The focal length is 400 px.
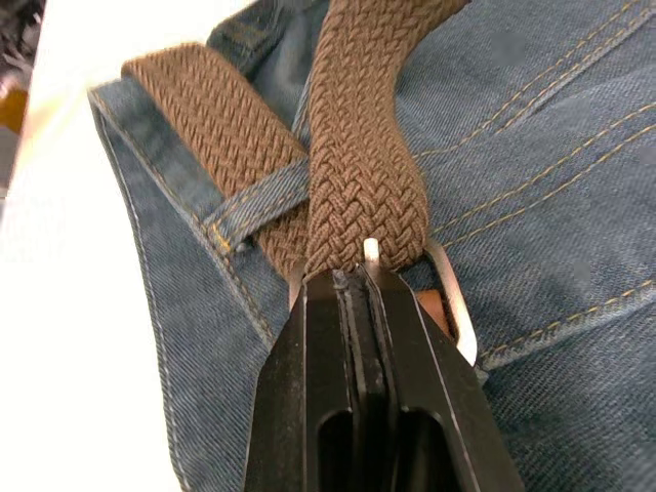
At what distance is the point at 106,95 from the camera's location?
156mm

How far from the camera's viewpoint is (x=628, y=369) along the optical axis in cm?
8.3

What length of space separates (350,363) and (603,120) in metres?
0.103

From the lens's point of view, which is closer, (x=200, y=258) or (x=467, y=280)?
(x=467, y=280)

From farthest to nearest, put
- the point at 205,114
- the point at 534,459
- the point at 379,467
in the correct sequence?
the point at 205,114 → the point at 534,459 → the point at 379,467

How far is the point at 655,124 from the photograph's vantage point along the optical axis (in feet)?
0.339

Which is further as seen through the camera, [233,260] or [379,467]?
[233,260]

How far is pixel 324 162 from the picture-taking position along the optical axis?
103mm

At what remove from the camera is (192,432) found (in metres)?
0.106

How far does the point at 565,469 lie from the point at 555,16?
0.143m

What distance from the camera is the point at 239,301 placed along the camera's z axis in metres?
0.117

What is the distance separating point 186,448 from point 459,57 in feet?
0.511

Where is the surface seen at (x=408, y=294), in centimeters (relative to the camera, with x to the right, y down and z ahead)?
(1.6, 1.0, 7.8)

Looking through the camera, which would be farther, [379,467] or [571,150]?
[571,150]

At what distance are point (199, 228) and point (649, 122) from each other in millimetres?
133

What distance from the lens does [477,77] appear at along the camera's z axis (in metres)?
0.140

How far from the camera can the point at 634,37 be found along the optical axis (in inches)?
4.88

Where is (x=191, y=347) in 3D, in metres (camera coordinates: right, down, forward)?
(-0.041, 0.032, 0.120)

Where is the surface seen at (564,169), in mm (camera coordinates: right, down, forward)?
(64, -20, 108)

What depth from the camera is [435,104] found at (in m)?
0.141

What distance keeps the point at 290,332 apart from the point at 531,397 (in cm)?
5.9

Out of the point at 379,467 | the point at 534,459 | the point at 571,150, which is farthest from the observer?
the point at 571,150

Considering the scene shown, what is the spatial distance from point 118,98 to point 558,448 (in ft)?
0.590
